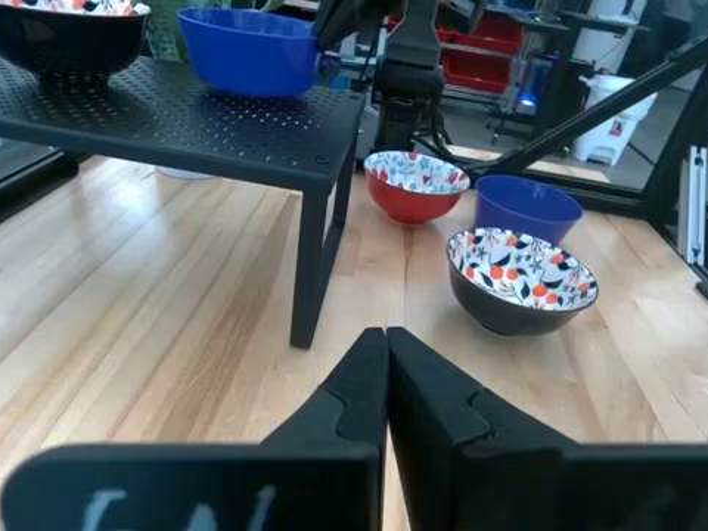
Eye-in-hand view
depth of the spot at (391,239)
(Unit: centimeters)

50.6

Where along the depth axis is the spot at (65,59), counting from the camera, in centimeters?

31.4

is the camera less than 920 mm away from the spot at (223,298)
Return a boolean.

true

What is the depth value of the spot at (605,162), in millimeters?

3692

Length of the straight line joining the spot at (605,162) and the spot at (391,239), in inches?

148.9

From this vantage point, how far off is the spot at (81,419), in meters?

0.268

